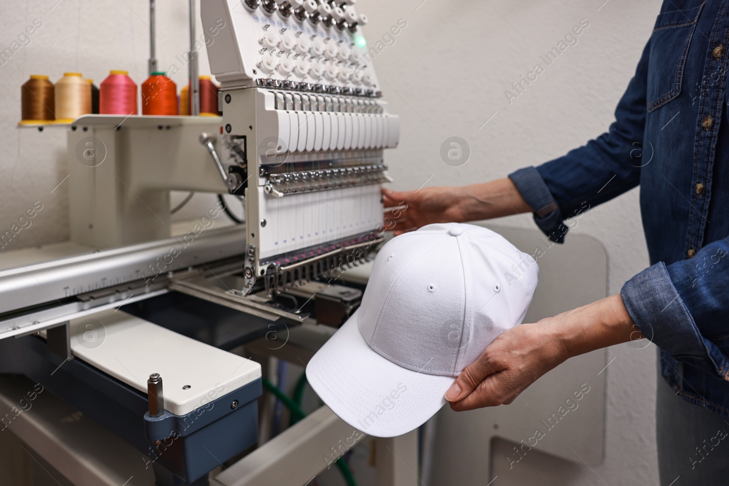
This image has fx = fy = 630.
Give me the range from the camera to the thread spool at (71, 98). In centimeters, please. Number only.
101.7
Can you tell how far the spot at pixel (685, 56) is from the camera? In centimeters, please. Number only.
84.1
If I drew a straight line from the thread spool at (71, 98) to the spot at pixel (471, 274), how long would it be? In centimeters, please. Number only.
71.3
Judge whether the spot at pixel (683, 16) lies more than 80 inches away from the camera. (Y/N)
N.
